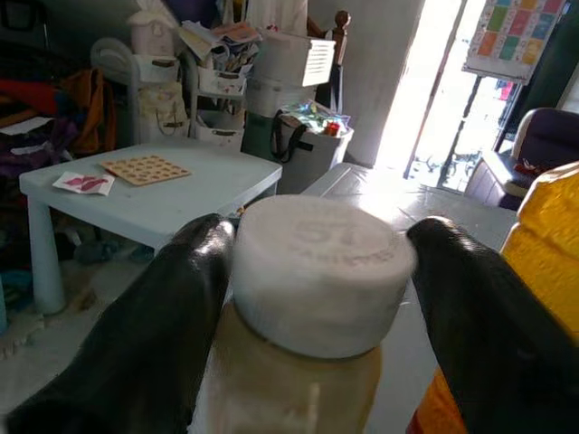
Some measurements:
To touch the ribbed matt plastic cap located at [322, 270], would the camera have to travel farther than the bottle located at [541, 244] is from it?
A) no
B) yes

A

If the picture were rotated 270 degrees clockwise, would the ribbed matt plastic cap located at [322, 270] appear below or above the bottle located at [541, 244]?
A) below
B) above

A

Subtracting the camera distance of the bottle located at [541, 244] from that of the ribbed matt plastic cap located at [322, 270], is the result negative or positive?
A) positive
B) negative

B

If the ribbed matt plastic cap located at [322, 270] got shoved away from the bottle located at [541, 244], would it move to the right from the camera's view?
A) yes
B) no

B

